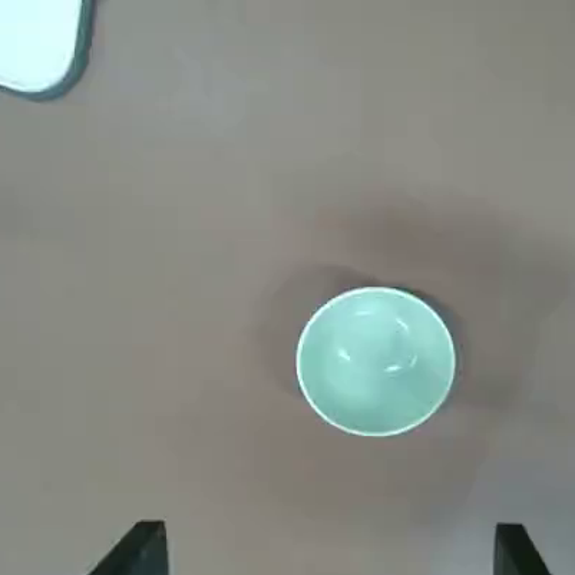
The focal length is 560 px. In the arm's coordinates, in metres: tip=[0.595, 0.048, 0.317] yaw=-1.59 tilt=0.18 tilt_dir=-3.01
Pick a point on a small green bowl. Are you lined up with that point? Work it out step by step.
Small green bowl: at (376, 362)
Where the gripper would land: (348, 305)
Offset right in the image ≈ 0.022 m
Offset up in the image ≈ -0.051 m
Image right, in the arm's axes = (cos(yaw), sin(yaw)) = (cos(-1.59), sin(-1.59)) = (-0.019, -1.000)
Image up, in the arm's axes = (-sin(yaw), cos(yaw)) = (1.000, -0.019)
Move = offset right × image right + offset up × image up = 0.022 × (-0.019, -1.000) + (-0.051) × (1.000, -0.019) = (-0.051, -0.021) m
Target = tip + move = (0.595, 0.048) + (-0.051, -0.021) = (0.544, 0.027) m
Distance to move = √((-0.051)² + (-0.021)²) = 0.055 m
Lined up (within 0.02 m)? 0.055 ≥ 0.02, so no
